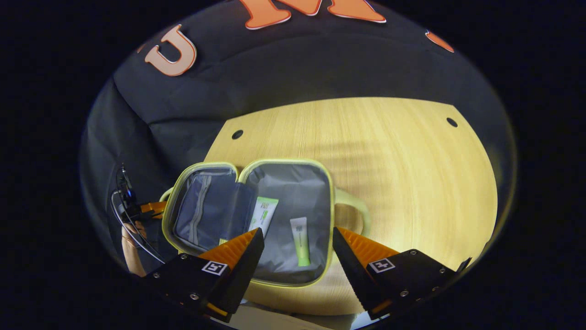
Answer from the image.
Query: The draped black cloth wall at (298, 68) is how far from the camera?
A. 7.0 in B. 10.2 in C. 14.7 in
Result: C.
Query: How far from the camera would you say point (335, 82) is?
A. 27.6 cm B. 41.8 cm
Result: B.
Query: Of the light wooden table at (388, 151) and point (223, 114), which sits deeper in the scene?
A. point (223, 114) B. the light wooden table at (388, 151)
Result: A.
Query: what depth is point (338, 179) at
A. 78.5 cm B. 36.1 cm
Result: B.
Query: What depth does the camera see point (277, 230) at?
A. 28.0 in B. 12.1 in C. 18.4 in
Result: B.
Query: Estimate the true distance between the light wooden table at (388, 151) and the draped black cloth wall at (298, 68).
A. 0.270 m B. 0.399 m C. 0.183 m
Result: B.
